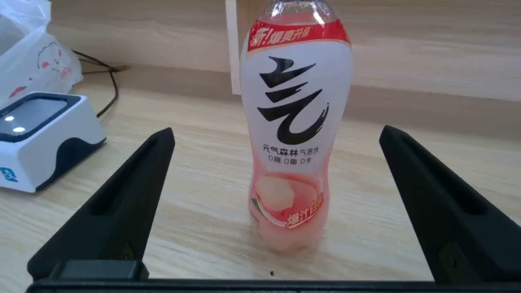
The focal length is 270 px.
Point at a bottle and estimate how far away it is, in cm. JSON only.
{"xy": [294, 129], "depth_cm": 14.7}
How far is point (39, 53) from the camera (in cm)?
41.3
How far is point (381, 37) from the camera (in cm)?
43.0
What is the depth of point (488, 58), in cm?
40.0
